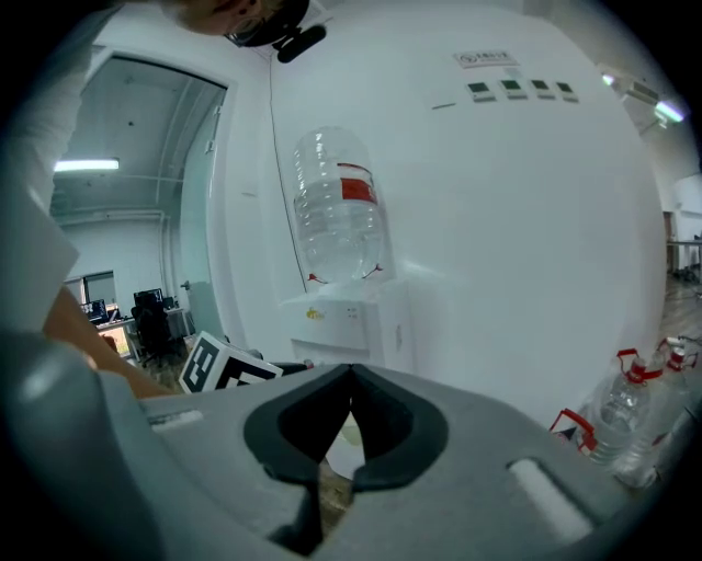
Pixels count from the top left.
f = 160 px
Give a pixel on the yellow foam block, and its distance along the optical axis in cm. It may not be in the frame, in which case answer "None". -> None
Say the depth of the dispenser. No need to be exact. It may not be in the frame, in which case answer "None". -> The dispenser sits about 32 centimeters away.
